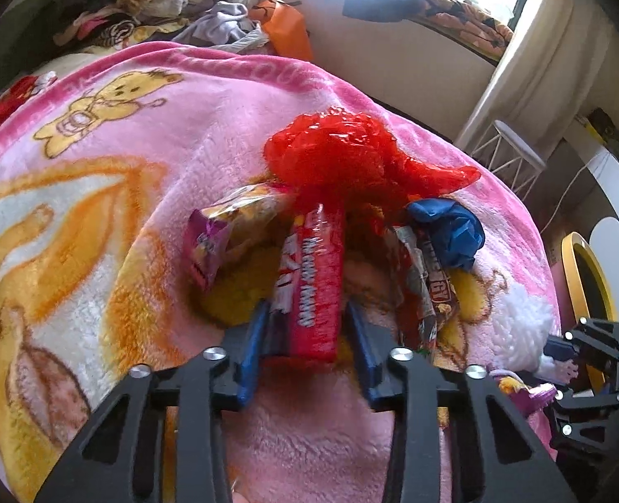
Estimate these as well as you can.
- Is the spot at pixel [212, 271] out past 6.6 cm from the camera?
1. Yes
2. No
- 1
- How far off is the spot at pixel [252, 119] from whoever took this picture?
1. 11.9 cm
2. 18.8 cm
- 2
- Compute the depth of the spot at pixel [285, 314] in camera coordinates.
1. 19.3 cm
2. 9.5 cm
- 2
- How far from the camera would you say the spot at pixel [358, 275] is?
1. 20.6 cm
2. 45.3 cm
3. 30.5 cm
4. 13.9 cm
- 4
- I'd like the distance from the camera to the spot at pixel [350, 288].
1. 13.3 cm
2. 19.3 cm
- 1
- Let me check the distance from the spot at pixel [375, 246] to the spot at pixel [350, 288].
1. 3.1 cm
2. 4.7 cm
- 1
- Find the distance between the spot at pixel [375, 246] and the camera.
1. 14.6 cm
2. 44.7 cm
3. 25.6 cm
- 1
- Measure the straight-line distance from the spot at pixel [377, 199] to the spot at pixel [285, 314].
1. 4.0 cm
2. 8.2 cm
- 2
